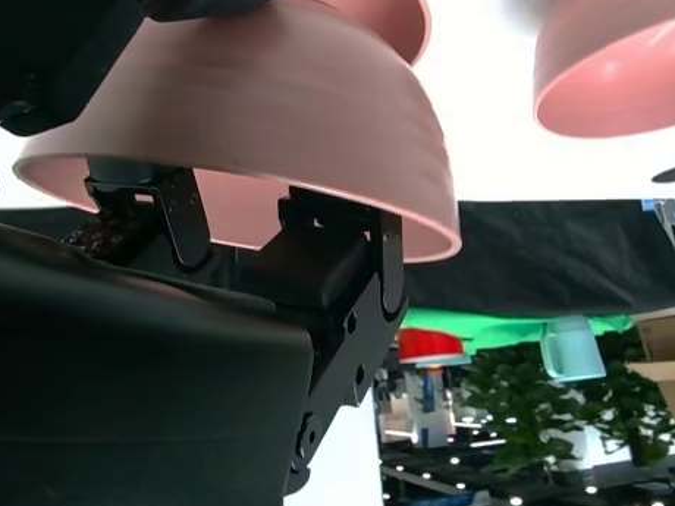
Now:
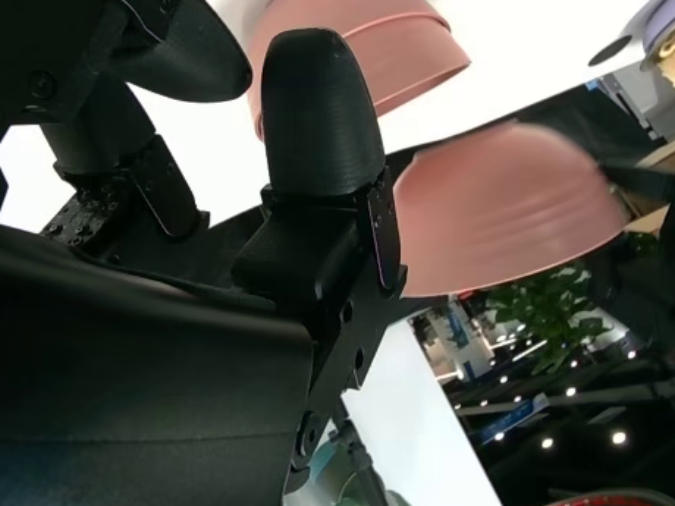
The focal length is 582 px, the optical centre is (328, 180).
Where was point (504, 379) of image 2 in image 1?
[455, 460]
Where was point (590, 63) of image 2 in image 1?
[655, 179]
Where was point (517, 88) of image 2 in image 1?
[556, 176]
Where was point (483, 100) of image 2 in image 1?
[511, 174]
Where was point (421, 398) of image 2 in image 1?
[355, 453]
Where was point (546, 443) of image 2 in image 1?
out of view
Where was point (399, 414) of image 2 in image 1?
[327, 461]
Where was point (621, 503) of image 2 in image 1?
out of view
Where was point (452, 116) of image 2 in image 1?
[468, 179]
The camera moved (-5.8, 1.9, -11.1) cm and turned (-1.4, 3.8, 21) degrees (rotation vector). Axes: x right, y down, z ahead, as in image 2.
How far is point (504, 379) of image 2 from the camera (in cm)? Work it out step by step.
Same point in image 1: (455, 460)
Lens distortion: small
With the camera's turn undone = (455, 460) rotated by (1.4, -3.8, -21) degrees = (501, 383)
Parallax in y = 383 - 379 = 4 px, too small to triangulate
Depth ≈ 507.4 cm
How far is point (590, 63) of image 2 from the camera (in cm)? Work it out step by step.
Same point in image 1: (655, 179)
Lens distortion: small
With the camera's turn undone = (655, 179) rotated by (1.4, -3.8, -21) degrees = (584, 59)
Parallax in x = 584 - 590 = -6 px, too small to triangulate
Depth ≈ 74.0 cm
